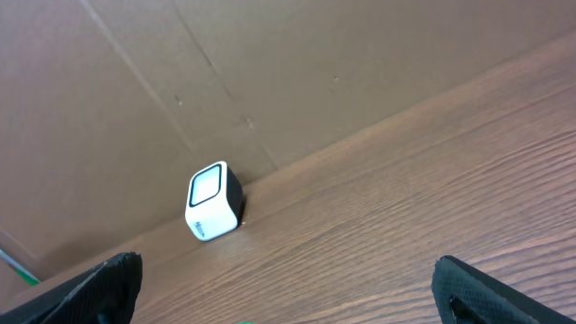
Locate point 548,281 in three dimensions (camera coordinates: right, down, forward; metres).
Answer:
(0.195, 0.090, 0.228)

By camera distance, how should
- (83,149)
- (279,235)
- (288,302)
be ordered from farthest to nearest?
1. (83,149)
2. (279,235)
3. (288,302)

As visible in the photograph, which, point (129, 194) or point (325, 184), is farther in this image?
point (129, 194)

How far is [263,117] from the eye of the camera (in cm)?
61.7

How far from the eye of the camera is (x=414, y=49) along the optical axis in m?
0.538

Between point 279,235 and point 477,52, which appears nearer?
point 279,235

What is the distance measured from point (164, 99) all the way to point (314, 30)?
0.325 meters

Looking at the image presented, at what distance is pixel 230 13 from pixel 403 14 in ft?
0.978

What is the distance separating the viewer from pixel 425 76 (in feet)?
1.823

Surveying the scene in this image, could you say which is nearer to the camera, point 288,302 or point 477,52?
point 288,302

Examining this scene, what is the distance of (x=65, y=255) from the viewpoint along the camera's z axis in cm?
86.2

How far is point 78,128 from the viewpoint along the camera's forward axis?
0.662 metres

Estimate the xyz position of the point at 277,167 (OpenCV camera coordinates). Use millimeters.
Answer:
(-23, 12, 667)

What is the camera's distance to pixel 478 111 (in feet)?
1.493

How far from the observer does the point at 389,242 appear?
0.339m

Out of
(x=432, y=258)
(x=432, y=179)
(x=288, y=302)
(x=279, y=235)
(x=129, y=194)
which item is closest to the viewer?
(x=432, y=258)

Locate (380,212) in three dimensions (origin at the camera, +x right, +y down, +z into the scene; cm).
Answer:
(11.6, 6.3, 38.7)

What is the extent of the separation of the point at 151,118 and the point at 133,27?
176 mm

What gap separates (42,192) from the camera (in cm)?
75.9

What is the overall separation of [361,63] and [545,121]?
29.1 centimetres

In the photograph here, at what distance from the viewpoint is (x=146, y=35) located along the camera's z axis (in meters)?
0.559

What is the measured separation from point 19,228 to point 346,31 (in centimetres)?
97.1

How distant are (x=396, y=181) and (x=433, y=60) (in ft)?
0.877
